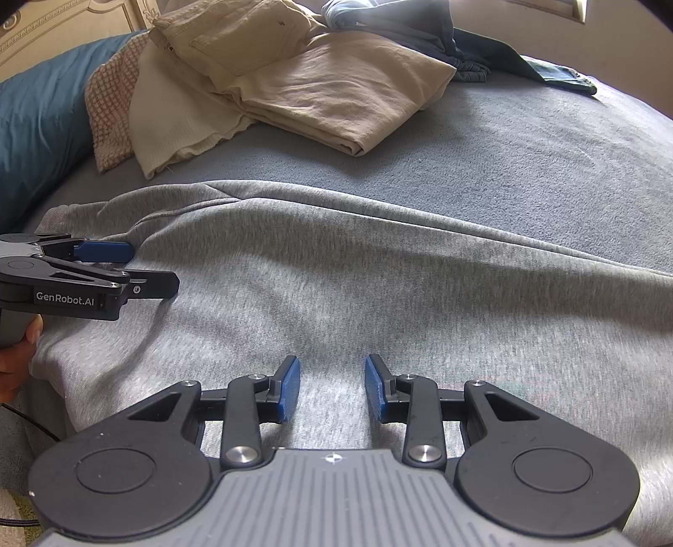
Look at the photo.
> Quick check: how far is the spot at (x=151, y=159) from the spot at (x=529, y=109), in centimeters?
Approx. 52.1 centimeters
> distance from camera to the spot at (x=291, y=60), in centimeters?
Approx. 34.9 centimeters
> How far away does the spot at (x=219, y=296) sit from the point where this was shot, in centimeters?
Approx. 19.8 centimeters
